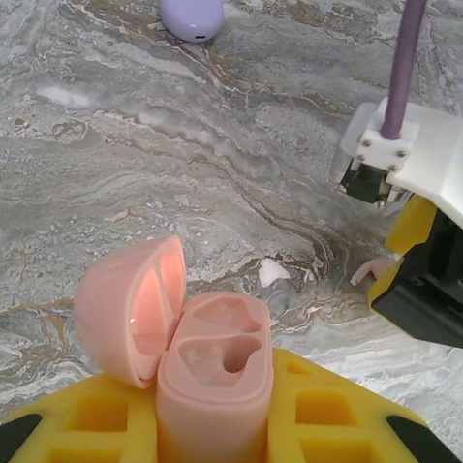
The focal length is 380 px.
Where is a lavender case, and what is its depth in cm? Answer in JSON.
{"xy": [192, 17], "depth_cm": 27.7}
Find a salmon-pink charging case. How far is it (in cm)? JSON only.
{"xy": [213, 383], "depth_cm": 6.6}
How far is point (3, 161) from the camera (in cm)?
22.7
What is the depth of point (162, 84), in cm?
27.4
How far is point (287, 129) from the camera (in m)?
0.292
